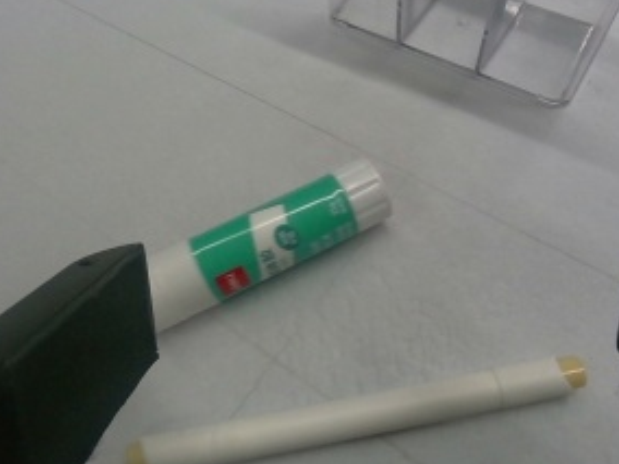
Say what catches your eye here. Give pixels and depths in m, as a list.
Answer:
- glue stick (262,249): 0.165 m
- white marker (349,417): 0.149 m

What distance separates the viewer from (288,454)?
0.511 ft

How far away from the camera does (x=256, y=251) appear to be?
165 millimetres

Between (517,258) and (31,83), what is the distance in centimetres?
24.9

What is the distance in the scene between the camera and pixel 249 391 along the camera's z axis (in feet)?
0.547

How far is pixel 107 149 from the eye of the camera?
224 millimetres

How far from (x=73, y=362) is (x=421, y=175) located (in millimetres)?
157

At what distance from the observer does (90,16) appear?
27.0 centimetres

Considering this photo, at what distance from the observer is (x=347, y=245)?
18.7cm

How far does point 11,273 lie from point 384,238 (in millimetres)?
152

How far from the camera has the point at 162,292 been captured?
163 mm

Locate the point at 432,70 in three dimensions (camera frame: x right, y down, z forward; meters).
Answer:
(0.059, -0.077, 0.222)

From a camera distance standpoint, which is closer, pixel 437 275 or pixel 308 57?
pixel 437 275

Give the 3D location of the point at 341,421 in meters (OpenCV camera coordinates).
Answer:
(0.010, 0.060, 0.149)

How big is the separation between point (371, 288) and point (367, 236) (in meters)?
0.022

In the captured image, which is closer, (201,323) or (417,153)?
(201,323)

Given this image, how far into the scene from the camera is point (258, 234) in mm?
165

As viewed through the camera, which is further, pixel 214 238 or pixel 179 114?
pixel 179 114
